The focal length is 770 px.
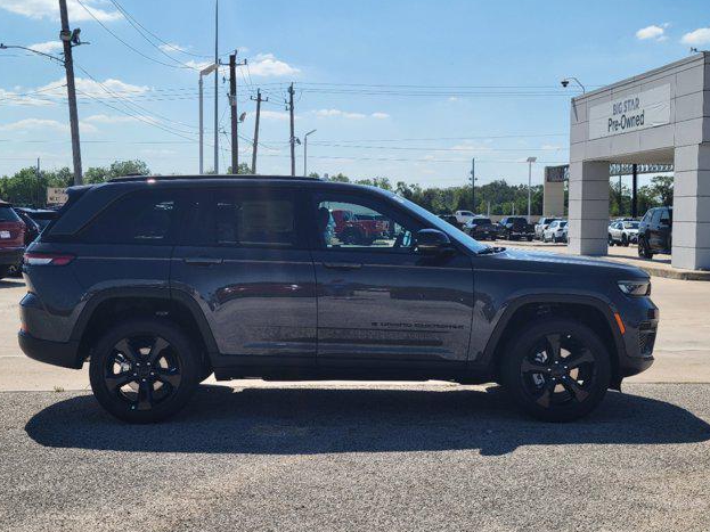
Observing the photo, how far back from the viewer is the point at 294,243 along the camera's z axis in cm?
583

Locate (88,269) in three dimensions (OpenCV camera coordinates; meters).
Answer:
(-2.00, 0.03, 5.79)

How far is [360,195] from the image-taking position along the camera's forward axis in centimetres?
598

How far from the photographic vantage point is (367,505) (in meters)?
4.14

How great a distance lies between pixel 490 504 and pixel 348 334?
192cm

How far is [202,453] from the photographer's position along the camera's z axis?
5.08 metres

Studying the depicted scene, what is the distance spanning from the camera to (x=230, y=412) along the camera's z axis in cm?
624

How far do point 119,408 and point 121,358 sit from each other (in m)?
0.37

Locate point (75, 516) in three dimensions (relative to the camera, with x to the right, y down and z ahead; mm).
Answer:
(-1443, 1296, 3990)

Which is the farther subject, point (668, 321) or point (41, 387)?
point (668, 321)

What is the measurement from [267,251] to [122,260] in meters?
1.09

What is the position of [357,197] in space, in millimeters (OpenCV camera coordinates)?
(18, -529, 5972)

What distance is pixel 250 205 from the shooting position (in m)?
5.95

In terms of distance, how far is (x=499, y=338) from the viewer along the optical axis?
581 cm

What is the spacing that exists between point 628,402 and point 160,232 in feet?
13.6

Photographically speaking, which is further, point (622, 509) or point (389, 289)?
point (389, 289)

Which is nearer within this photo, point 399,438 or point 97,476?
point 97,476

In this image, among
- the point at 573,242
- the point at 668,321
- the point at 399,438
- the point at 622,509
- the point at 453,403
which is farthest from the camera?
the point at 573,242

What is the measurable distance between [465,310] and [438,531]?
2.19m

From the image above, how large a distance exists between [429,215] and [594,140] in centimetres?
2335

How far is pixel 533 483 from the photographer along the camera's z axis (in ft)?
14.7

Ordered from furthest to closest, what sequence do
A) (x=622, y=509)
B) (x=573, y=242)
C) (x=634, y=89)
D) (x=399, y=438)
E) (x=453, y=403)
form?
(x=573, y=242) → (x=634, y=89) → (x=453, y=403) → (x=399, y=438) → (x=622, y=509)

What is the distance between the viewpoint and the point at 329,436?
5.51 m
